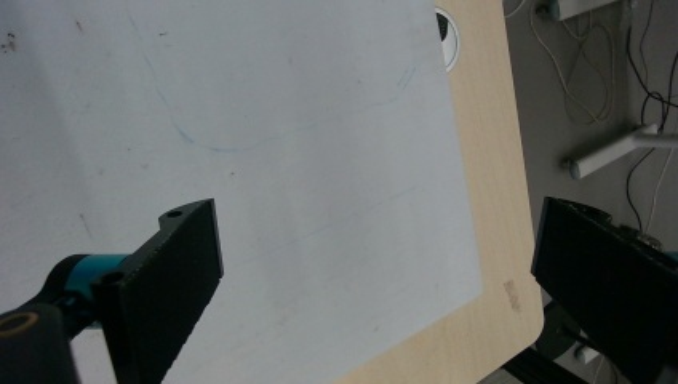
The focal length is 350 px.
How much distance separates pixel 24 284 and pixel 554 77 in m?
1.54

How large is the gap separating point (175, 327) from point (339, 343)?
22.0 centimetres

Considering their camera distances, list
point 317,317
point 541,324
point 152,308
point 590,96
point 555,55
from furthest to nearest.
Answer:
point 590,96 > point 555,55 > point 541,324 > point 317,317 > point 152,308

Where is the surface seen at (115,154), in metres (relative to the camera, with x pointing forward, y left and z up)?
(0.196, 0.126, 0.021)

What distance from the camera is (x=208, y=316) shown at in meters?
0.23

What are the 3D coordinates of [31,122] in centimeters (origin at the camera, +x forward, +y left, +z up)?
(18.0, 16.0, 3.6)

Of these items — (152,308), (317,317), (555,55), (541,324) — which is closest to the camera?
(152,308)

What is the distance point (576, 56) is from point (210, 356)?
160.3cm

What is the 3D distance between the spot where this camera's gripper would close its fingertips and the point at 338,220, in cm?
14.6

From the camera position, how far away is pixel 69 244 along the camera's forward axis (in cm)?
19.4

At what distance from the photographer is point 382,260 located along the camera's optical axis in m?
0.28

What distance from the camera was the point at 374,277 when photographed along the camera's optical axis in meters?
0.28

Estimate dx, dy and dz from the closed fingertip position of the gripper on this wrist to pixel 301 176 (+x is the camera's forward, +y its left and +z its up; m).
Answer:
(0.129, 0.034, 0.017)

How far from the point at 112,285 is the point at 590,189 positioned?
5.912 feet

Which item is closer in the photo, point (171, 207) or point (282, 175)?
point (171, 207)

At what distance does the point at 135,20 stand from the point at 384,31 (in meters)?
0.16

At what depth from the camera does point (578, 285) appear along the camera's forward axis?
0.276 ft

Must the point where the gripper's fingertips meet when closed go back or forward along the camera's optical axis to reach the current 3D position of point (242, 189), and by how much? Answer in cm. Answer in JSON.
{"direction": "forward", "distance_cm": 11.4}

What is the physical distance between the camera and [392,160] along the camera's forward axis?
0.27 meters

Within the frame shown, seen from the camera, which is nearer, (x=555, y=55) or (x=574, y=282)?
(x=574, y=282)

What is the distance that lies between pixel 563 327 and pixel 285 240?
164.5cm

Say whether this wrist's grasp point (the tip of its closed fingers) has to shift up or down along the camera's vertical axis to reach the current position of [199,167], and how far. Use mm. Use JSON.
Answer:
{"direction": "up", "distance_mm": 22}

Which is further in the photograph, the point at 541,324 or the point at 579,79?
the point at 579,79

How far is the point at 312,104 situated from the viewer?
0.777 feet

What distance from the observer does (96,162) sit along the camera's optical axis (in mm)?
193

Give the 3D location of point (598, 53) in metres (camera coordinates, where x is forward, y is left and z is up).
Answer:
(1.368, -1.033, 0.547)

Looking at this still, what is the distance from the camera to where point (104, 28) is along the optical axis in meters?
0.19
